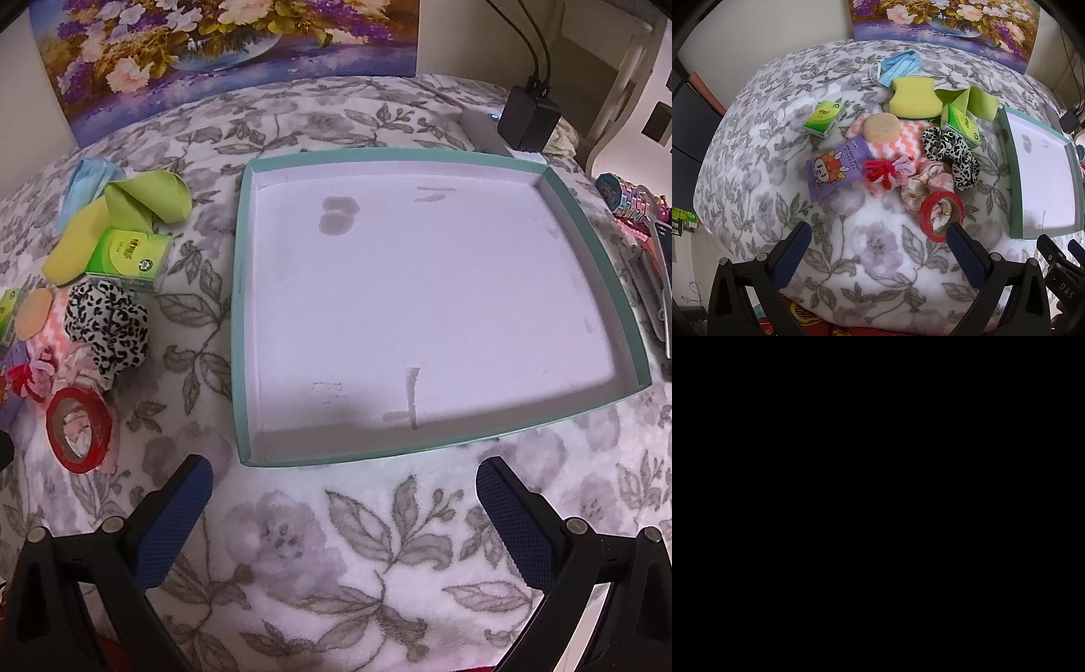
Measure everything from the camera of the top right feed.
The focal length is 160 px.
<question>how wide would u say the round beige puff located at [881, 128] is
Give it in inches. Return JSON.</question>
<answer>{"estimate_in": 1.9}</answer>
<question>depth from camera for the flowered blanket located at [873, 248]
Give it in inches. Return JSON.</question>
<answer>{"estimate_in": 7.3}</answer>
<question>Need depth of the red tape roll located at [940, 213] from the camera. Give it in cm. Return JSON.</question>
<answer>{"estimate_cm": 17.5}</answer>
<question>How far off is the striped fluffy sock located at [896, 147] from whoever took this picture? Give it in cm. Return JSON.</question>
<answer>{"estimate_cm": 19.9}</answer>
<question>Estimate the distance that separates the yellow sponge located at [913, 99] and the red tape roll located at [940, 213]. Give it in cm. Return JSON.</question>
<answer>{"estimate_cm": 15.7}</answer>
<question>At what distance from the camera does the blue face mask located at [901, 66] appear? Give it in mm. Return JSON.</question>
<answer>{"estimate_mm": 225}</answer>
